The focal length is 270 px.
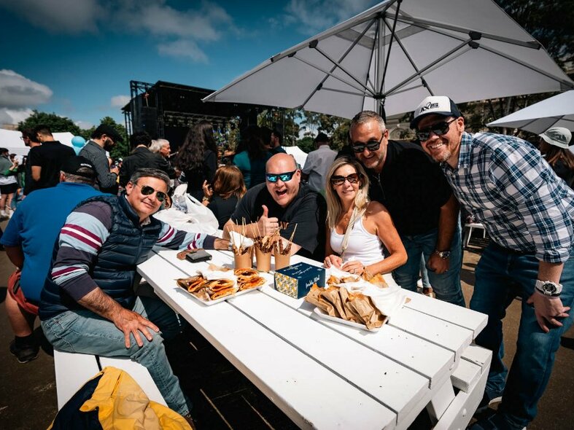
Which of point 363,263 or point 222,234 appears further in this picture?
point 222,234

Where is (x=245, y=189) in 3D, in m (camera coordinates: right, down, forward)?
(-0.56, -0.34, 3.67)

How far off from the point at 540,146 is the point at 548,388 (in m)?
3.73

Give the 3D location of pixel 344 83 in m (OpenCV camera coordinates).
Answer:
(1.02, -2.31, 4.71)

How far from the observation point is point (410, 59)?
3.57 m

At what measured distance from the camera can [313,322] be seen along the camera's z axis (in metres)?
1.30

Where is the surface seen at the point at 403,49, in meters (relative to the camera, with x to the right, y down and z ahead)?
(1.52, -2.15, 3.46)

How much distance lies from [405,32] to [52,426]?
4810 millimetres

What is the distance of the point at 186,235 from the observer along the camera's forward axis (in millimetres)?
2516

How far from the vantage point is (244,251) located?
1.91 metres

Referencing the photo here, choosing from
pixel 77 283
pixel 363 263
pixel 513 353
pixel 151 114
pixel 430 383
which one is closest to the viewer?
pixel 430 383

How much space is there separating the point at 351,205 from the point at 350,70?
2924mm

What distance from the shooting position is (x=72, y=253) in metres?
1.64

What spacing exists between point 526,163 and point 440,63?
2802 millimetres

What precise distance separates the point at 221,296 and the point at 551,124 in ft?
30.1

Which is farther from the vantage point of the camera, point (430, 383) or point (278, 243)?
point (278, 243)

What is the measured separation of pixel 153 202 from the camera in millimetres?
1967

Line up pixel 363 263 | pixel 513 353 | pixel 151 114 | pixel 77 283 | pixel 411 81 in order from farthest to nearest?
pixel 151 114, pixel 411 81, pixel 513 353, pixel 363 263, pixel 77 283

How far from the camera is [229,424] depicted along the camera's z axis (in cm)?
194

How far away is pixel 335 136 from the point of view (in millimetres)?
29907

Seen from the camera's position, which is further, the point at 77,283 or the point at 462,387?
the point at 77,283

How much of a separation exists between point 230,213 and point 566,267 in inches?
123

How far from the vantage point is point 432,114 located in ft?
5.59
